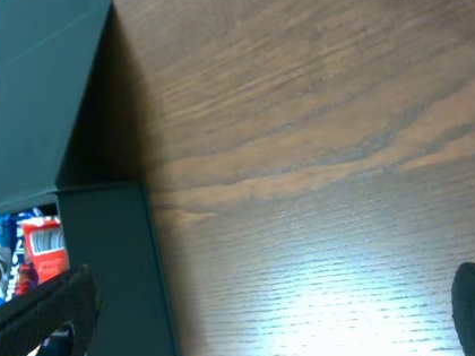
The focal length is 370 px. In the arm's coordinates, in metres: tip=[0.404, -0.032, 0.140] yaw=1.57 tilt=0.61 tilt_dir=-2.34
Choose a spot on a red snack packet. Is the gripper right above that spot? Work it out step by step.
Red snack packet: pixel (44, 246)
Going straight down, the gripper lands at: (377, 211)
Offset right in the picture ≈ -0.263 m
Offset up in the picture ≈ -0.045 m
Picture right, in the arm's axes = (cos(yaw), sin(yaw)) = (cos(1.57), sin(1.57)) = (0.001, 1.000)
Picture up, in the arm's axes = (-sin(yaw), cos(yaw)) = (-1.000, 0.001)
Move = offset right × picture right + offset up × picture up = -0.263 × (0.001, 1.000) + (-0.045) × (-1.000, 0.001) = (0.045, -0.263) m
New position = tip + move = (0.404, -0.032) + (0.045, -0.263) = (0.449, -0.295) m
Distance to move = √(0.045² + (-0.263)²) = 0.267 m
Lined up (within 0.02 m)? 0.267 ≥ 0.02, so no
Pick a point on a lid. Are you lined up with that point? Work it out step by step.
Lid: pixel (48, 18)
Going straight down, the gripper lands at: (377, 211)
Offset right in the picture ≈ -0.329 m
Offset up in the picture ≈ 0.171 m
Picture right, in the arm's axes = (cos(yaw), sin(yaw)) = (cos(1.57), sin(1.57)) = (0.001, 1.000)
Picture up, in the arm's axes = (-sin(yaw), cos(yaw)) = (-1.000, 0.001)
Move = offset right × picture right + offset up × picture up = -0.329 × (0.001, 1.000) + 0.171 × (-1.000, 0.001) = (-0.171, -0.329) m
New position = tip + move = (0.404, -0.032) + (-0.171, -0.329) = (0.233, -0.361) m
Distance to move = √((-0.171)² + (-0.329)²) = 0.371 m
Lined up (within 0.02 m)? 0.371 ≥ 0.02, so no
